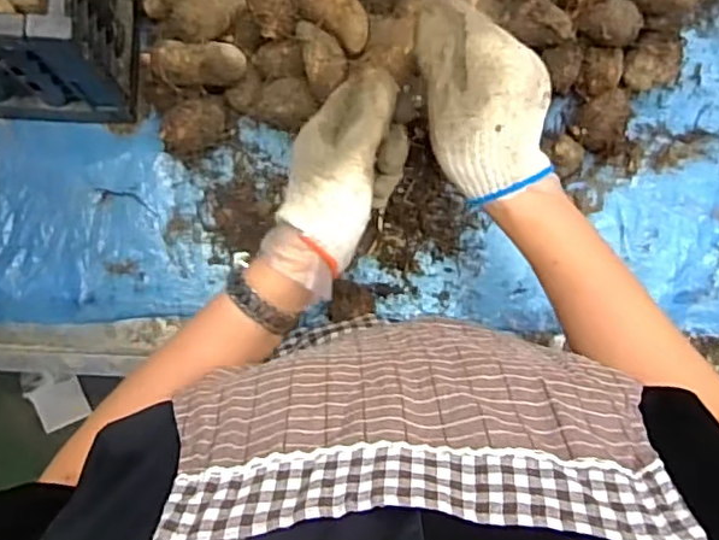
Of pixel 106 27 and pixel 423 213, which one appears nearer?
pixel 106 27

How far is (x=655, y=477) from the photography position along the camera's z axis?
0.309 meters

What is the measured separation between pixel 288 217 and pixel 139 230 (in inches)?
11.18

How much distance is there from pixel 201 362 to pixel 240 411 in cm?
8.6

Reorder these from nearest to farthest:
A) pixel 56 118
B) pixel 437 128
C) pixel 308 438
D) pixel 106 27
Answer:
1. pixel 308 438
2. pixel 437 128
3. pixel 106 27
4. pixel 56 118

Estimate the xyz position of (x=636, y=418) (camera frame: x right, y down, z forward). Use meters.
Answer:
(0.147, 0.079, 0.361)

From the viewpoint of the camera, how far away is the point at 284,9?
60.2 cm

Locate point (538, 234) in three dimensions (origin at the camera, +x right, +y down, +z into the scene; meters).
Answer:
(0.117, -0.023, 0.444)

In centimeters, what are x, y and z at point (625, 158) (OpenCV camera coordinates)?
(24.8, -10.4, 63.6)

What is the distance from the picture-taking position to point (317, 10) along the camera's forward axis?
0.590 metres

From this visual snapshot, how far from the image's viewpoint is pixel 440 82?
414mm

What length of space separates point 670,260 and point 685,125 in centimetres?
12.8

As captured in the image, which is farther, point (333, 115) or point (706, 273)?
point (706, 273)

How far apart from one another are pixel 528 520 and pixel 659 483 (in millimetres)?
71

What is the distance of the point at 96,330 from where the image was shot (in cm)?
65.5

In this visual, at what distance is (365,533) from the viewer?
268mm

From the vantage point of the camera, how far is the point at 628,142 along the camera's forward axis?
62.3 cm

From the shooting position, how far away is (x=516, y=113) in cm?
42.6

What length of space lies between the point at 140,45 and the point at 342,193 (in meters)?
0.358

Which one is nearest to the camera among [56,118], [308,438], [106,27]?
[308,438]

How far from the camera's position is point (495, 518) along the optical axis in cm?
28.1

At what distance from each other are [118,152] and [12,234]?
13.0 centimetres
